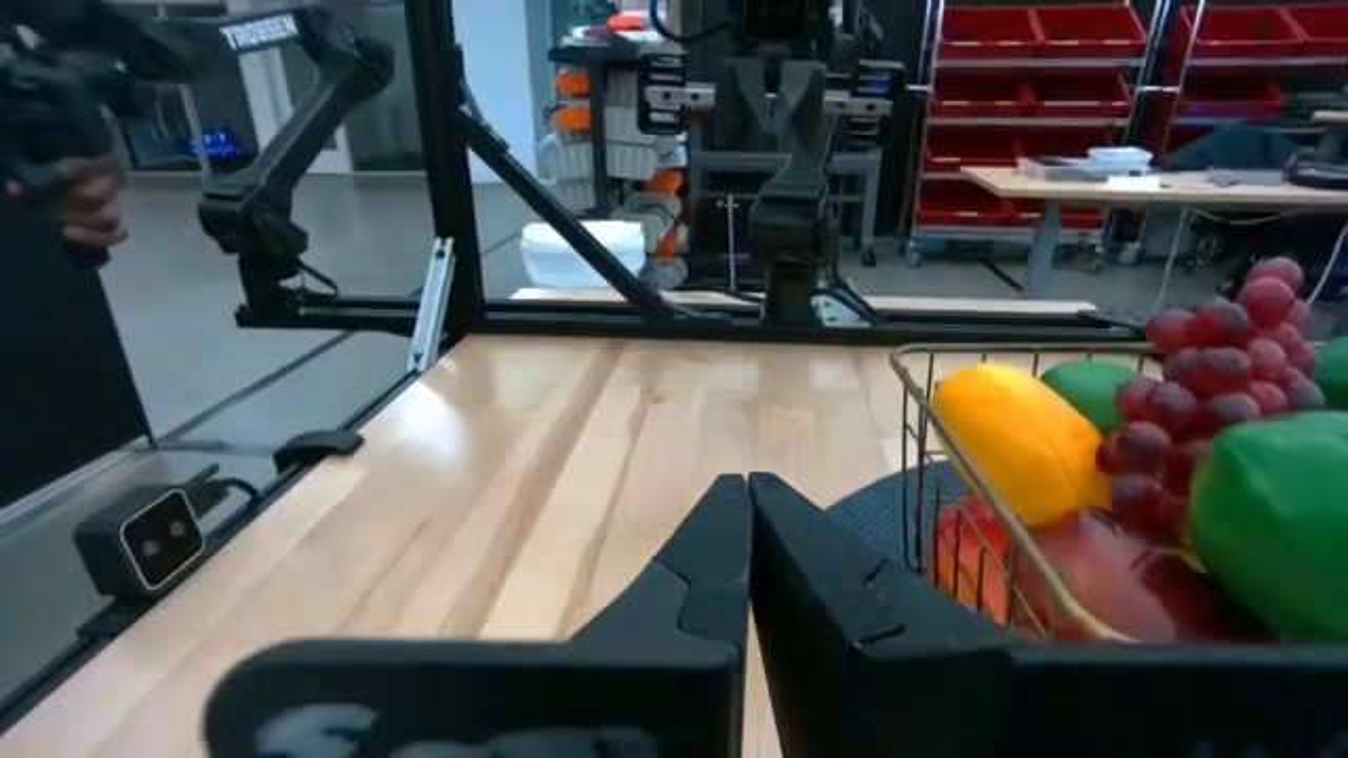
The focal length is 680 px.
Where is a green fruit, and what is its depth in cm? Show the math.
Position in the image: (1271, 481)
Opposite edges: (1269, 422), (1269, 624)
Apparent size = 624 - 422 = 202 px
Physical size ≈ 5.7 cm
Depth = focal length · physical size / apparent size = 680 · 5.7 / 202 = 19.2 cm
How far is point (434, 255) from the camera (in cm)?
72.3
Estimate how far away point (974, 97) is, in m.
3.976
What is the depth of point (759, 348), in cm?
71.8
